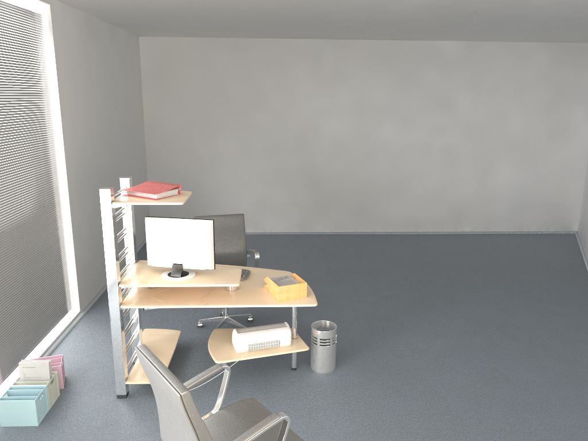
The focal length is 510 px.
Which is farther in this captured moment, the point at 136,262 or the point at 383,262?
the point at 383,262

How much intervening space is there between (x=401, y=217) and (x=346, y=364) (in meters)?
4.40

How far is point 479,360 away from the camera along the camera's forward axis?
433 cm

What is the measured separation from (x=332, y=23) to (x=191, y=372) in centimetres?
412

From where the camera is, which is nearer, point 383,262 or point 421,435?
point 421,435

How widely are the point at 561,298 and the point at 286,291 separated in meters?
3.68

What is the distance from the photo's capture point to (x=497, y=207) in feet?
27.2

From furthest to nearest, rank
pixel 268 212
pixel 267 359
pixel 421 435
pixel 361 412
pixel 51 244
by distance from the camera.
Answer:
pixel 268 212, pixel 51 244, pixel 267 359, pixel 361 412, pixel 421 435

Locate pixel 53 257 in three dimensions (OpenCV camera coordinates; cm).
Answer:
(-220, 34, 466)

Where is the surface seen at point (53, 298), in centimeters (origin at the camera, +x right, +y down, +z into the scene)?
(-220, 72, 465)

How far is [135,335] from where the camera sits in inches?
163

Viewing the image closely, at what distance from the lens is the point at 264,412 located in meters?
2.71

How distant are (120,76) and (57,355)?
3.89 m

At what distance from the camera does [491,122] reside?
7955 millimetres

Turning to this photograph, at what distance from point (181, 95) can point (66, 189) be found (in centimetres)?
327

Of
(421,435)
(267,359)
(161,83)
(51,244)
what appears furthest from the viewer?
(161,83)

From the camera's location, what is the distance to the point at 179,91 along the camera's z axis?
7.64m

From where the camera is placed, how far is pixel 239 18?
5.54 m

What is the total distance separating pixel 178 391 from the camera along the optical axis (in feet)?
6.58

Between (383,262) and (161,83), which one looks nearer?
(383,262)

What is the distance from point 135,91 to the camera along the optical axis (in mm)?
7251

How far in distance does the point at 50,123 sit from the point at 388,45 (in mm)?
5016

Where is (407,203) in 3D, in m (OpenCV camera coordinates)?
(1.84, -0.27, 8.21)
